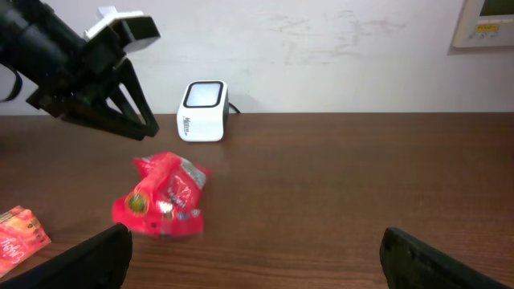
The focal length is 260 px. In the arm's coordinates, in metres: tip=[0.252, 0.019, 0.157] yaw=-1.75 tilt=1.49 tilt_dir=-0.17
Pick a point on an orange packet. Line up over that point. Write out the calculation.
Orange packet: at (24, 238)
Spot straight below the gripper: below the picture
Gap right in the picture ≈ -0.262 m
Gap up in the picture ≈ 0.128 m
Picture right, in the arm's axes = (cos(yaw), sin(yaw)) = (cos(-1.75), sin(-1.75)) = (-0.178, -0.984)
Picture up, in the arm's axes = (-sin(yaw), cos(yaw)) = (0.984, -0.178)
Move = gap right × picture right + gap up × picture up = -0.262 × (-0.178, -0.984) + 0.128 × (0.984, -0.178) = (0.173, 0.235) m
New position = tip + move = (0.252, 0.019) + (0.173, 0.235) = (0.425, 0.254) m
Distance to move = √(0.173² + 0.235²) = 0.292 m
Lined up to begin with (within 0.02 m)? 0.292 ≥ 0.02, so no
